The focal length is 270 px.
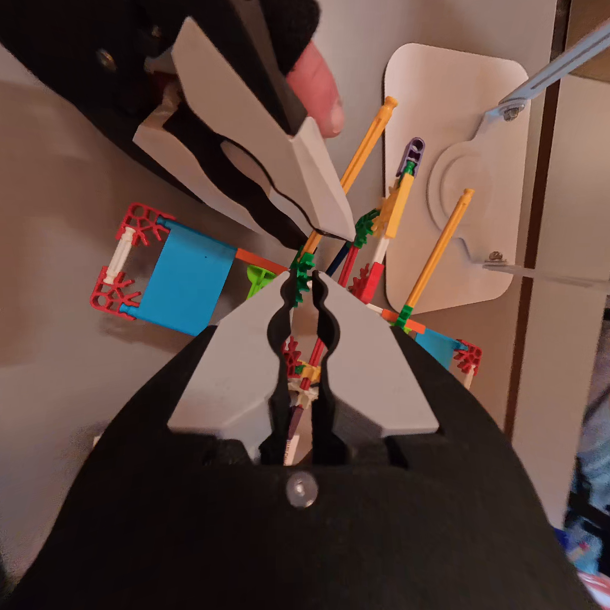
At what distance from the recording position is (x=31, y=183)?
16.0 cm

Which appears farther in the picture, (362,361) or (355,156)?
(355,156)

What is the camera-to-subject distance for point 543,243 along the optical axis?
1.048 ft

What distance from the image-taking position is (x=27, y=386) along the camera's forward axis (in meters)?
0.180

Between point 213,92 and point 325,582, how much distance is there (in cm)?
12.4

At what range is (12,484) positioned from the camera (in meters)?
0.188

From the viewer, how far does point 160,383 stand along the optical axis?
74 millimetres

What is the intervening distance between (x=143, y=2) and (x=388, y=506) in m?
0.134

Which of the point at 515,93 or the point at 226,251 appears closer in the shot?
the point at 226,251

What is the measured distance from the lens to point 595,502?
2483mm

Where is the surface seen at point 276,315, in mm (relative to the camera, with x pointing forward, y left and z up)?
(99, 10, -4)

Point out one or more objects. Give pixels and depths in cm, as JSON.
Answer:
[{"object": "green connector", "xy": [305, 264], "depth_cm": 15.0}, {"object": "purple connector", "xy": [415, 153], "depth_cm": 15.8}, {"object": "white base plate", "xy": [473, 79], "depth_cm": 24.0}]

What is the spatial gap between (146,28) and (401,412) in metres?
0.131

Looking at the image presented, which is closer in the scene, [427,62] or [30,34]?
[30,34]

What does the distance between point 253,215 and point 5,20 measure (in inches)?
3.82

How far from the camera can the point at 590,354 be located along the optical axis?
1.311 ft

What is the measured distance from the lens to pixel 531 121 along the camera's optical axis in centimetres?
27.6

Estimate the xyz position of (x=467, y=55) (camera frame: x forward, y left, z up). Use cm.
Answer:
(23.3, -14.1, 21.7)
